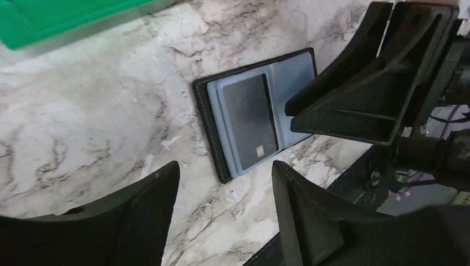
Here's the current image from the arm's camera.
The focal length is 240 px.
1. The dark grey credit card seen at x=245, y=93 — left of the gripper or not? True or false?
false
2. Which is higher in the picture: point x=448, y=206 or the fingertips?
the fingertips
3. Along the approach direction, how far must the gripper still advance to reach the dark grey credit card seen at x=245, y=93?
about 9.6 cm
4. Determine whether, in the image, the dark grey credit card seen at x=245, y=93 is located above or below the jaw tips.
above
